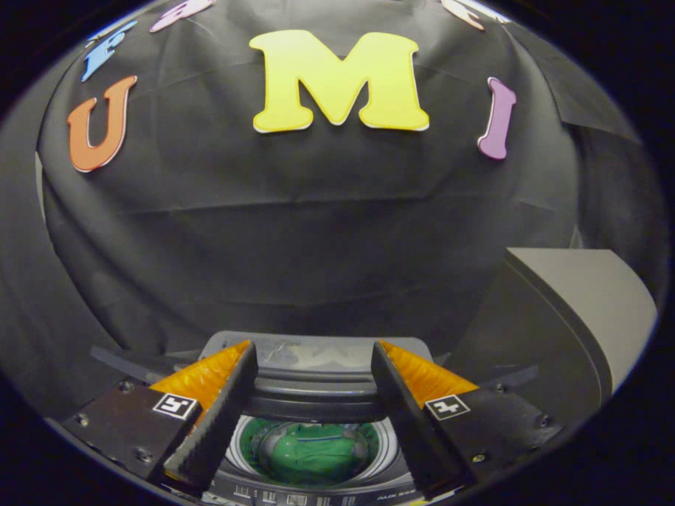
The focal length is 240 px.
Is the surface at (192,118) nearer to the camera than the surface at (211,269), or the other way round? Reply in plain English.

The surface at (192,118) is closest.

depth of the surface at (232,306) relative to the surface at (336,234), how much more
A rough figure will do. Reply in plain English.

10 cm.

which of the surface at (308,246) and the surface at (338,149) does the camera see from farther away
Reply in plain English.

the surface at (308,246)

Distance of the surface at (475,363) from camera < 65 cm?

Yes.

